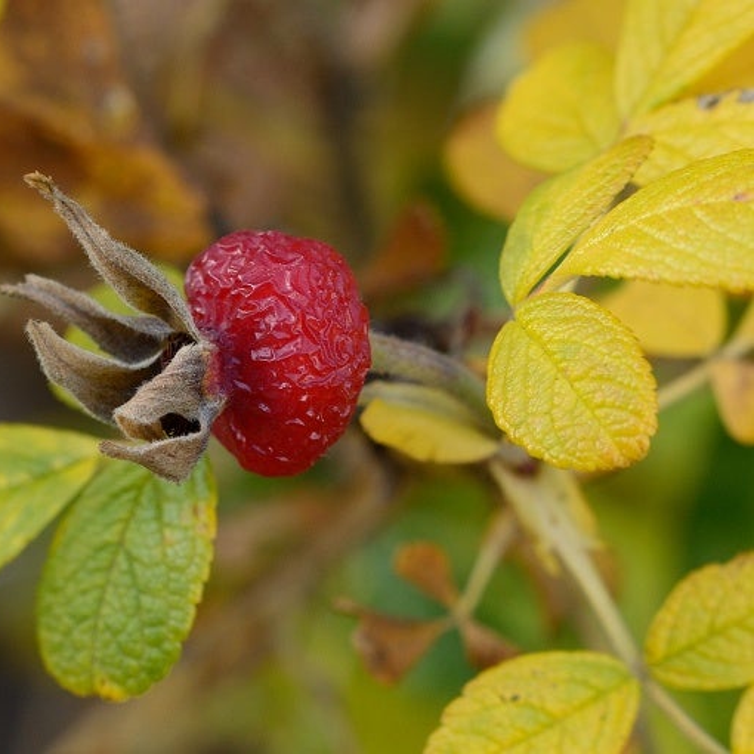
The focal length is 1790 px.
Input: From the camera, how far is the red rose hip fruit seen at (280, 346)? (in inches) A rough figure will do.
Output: 6 in.
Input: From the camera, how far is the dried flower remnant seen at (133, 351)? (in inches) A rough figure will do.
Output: 6 in.
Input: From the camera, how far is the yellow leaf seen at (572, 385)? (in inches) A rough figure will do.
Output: 6 in.
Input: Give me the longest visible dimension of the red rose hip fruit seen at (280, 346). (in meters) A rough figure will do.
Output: 0.02 m.
